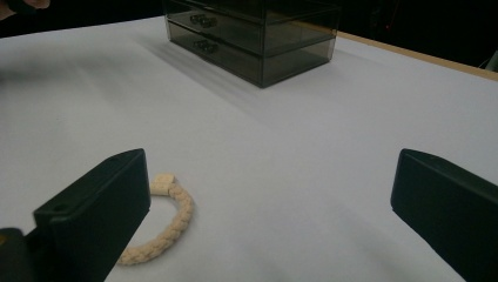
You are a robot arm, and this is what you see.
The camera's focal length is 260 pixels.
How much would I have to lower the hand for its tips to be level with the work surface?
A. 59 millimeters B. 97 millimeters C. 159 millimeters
A

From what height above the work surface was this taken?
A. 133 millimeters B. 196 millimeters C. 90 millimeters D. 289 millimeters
A

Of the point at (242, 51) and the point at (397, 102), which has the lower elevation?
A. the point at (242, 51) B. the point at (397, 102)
B

